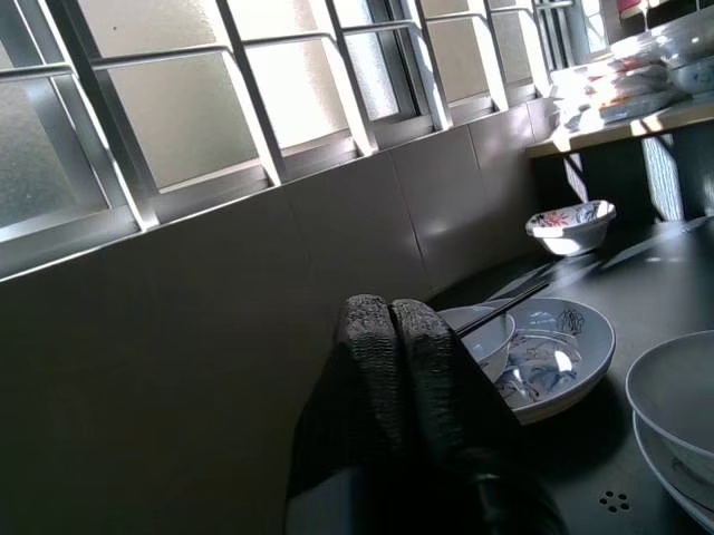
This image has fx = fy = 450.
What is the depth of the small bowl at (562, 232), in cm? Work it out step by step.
Actual size ≈ 10.5 cm
Opposite edges: (537, 238), (608, 222)
Size in the image = √((608 - 537)² + (238 - 222)²) = 73 px
Distance = focal length × actual size / size in the image = 450 × 10.5 / 73 = 64.7 cm
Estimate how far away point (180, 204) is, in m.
0.588
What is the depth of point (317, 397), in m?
0.070
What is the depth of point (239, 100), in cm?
66.0
